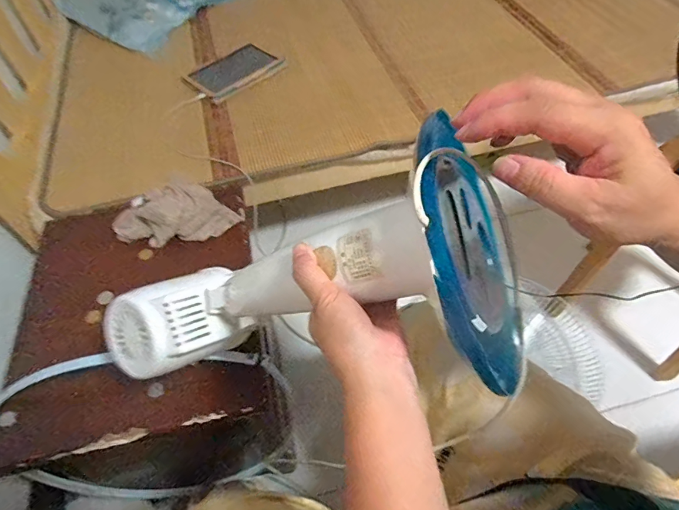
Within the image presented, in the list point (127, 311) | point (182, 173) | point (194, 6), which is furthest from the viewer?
point (194, 6)

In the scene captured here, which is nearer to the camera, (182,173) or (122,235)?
(122,235)

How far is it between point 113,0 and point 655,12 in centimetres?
157.0

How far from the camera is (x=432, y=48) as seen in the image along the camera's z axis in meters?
1.210

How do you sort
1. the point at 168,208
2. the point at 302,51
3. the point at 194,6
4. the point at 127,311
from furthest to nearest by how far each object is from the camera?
1. the point at 194,6
2. the point at 302,51
3. the point at 168,208
4. the point at 127,311

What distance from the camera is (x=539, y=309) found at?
1062 mm

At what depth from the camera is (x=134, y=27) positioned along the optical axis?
4.086 feet

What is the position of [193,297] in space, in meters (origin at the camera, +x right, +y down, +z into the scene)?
(-0.148, 0.043, 0.430)

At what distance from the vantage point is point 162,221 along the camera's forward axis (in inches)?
25.52

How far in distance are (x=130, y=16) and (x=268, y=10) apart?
40.7 centimetres

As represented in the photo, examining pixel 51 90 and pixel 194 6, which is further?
pixel 194 6

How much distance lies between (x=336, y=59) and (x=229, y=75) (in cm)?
29.6

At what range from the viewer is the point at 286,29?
4.112 feet

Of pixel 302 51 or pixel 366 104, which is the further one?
pixel 302 51

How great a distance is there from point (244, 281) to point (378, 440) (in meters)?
0.205

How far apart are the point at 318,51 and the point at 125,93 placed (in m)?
0.530

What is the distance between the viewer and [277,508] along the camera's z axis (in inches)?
19.15

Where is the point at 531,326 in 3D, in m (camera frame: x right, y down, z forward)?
(0.473, 0.176, 1.042)

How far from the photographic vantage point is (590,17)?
50.54 inches

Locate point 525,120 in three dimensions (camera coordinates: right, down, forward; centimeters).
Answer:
(9.9, -7.2, 22.6)

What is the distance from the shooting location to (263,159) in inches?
36.85

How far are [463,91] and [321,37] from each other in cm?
45.1

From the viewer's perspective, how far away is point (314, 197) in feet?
4.186
